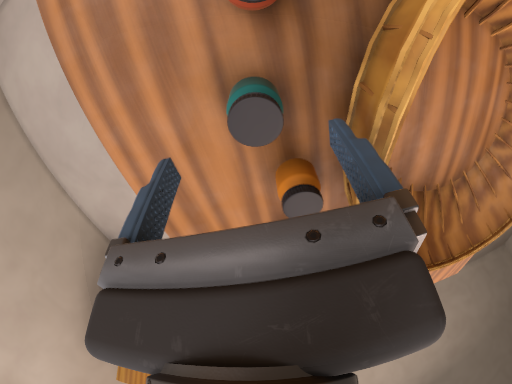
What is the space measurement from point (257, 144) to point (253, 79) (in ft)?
0.224

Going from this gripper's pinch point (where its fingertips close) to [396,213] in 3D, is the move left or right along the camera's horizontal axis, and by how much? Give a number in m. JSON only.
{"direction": "right", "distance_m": 0.048}

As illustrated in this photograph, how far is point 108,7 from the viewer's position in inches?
5.70

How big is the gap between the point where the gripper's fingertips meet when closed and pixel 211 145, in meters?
0.133

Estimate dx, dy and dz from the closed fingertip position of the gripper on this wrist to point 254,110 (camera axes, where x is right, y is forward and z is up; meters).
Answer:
(0.004, 0.030, 0.039)

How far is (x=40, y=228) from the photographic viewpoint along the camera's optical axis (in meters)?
1.002

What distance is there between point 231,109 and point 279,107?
0.041 metres

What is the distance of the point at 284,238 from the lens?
65 mm

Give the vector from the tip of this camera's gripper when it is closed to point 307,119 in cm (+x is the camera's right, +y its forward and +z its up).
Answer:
(6.5, 9.9, 5.6)

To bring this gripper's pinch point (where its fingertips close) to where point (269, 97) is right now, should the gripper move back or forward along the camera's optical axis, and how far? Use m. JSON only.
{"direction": "forward", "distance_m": 0.030}

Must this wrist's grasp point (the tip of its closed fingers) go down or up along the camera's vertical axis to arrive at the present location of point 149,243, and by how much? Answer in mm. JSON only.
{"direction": "down", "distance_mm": 48}

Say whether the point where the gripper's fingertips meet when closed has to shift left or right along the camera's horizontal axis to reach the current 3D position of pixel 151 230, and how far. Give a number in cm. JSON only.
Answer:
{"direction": "left", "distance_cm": 5.2}

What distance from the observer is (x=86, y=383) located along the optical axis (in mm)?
869

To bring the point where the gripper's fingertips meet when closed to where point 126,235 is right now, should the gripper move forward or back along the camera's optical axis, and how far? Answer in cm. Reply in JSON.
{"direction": "back", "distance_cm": 5.0}

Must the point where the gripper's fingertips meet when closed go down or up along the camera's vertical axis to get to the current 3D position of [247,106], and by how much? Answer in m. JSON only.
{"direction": "up", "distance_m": 0.042}

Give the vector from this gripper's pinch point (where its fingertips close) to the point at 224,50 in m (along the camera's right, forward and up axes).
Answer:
(-0.027, 0.044, 0.113)

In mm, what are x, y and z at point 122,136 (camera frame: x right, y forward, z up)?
(-174, 254, 72)

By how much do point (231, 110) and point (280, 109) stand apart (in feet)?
0.141

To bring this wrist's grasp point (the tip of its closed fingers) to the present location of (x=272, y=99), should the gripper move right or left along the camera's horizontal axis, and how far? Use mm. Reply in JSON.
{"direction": "right", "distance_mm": 19}

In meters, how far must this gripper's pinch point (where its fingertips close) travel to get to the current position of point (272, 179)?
0.162
